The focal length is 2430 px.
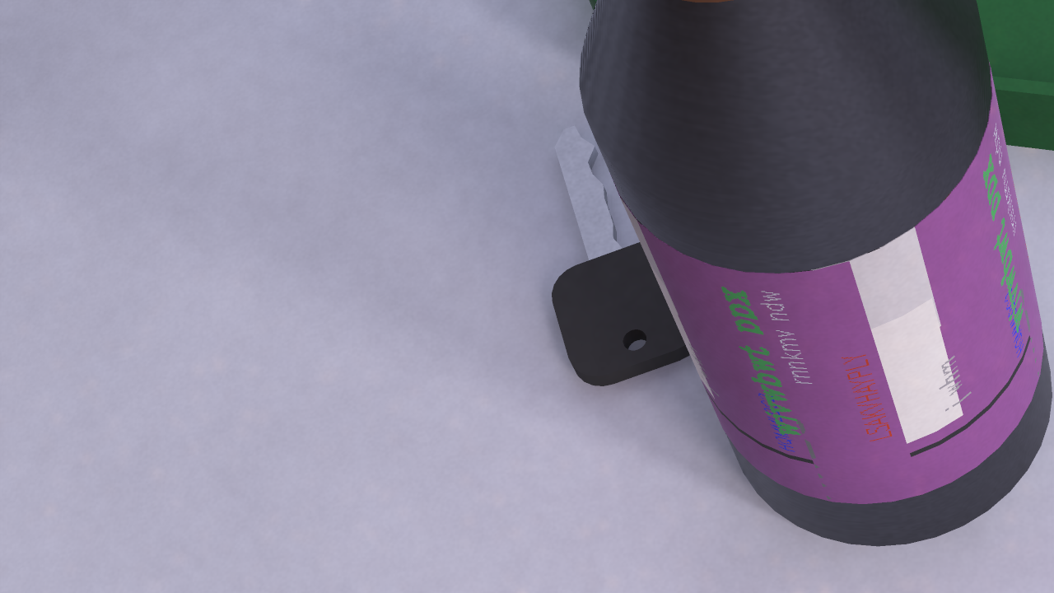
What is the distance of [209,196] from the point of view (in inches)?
17.66

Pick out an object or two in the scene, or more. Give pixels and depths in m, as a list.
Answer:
- key (608, 287): 0.410 m

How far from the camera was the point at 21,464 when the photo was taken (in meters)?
0.429

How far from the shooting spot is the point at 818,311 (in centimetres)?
31.6

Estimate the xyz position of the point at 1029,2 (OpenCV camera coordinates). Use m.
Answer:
(0.086, -0.050, 0.416)

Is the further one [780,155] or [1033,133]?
[1033,133]

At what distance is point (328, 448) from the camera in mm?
413

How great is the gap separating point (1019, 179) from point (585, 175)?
0.075 metres

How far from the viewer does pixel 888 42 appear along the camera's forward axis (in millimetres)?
290

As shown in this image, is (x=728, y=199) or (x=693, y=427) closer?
(x=728, y=199)

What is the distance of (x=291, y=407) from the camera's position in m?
0.419

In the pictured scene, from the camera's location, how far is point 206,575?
0.406 m

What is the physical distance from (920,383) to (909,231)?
3.6 centimetres

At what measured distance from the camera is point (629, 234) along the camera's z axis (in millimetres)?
418

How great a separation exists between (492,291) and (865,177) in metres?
0.134

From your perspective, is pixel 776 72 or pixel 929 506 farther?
pixel 929 506

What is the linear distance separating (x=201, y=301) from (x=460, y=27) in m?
0.071

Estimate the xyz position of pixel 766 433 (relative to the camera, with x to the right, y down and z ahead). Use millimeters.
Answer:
(35, 20, 353)
